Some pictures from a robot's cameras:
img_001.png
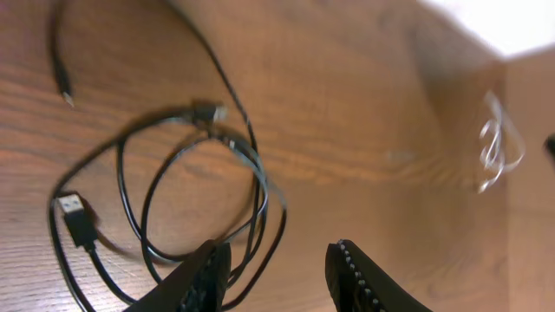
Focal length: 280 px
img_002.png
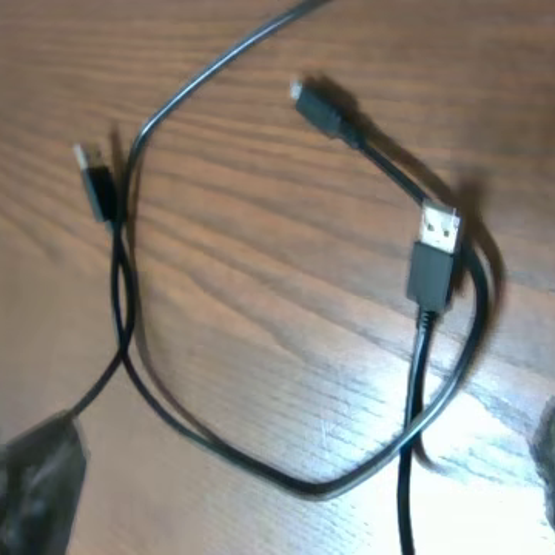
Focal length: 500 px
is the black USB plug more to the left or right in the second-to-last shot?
left

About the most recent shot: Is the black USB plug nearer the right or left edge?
right

